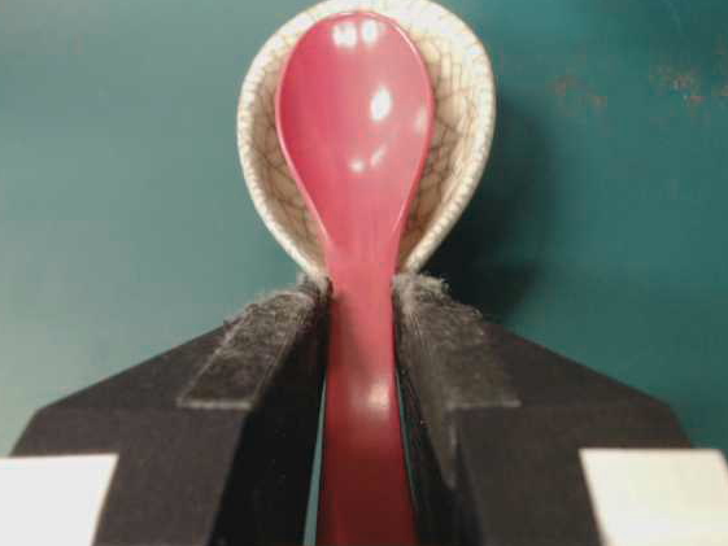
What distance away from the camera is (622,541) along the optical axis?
7.7cm

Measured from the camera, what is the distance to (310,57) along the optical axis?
20.0cm

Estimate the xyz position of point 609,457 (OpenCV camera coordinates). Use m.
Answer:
(0.023, 0.018, 0.080)

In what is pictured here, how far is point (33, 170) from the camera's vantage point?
0.23 meters

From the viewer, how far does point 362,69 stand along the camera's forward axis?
199 mm

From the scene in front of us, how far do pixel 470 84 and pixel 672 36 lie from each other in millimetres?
70

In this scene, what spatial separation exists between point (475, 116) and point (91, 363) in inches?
4.15

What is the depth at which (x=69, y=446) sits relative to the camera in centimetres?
8.2

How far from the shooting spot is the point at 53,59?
253 millimetres

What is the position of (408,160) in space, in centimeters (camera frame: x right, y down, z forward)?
(1.0, -2.4, 18.2)

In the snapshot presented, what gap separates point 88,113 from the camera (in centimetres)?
23.9

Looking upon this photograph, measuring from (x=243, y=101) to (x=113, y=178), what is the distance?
0.161 feet

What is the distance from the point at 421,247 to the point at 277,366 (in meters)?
0.07

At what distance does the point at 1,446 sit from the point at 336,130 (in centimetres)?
10.4

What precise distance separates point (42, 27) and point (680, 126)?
189 mm

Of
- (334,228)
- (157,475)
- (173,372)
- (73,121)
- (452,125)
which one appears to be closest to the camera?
(157,475)

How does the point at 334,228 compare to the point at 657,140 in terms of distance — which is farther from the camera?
the point at 657,140

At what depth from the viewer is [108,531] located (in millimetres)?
77

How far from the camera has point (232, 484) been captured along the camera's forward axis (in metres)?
0.08

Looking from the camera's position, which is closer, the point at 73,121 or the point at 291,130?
the point at 291,130

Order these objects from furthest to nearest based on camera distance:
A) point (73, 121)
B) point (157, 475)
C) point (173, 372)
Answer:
1. point (73, 121)
2. point (173, 372)
3. point (157, 475)

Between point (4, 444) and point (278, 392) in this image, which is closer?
point (278, 392)

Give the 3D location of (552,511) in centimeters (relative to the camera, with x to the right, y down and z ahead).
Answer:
(1.7, 2.2, 7.7)
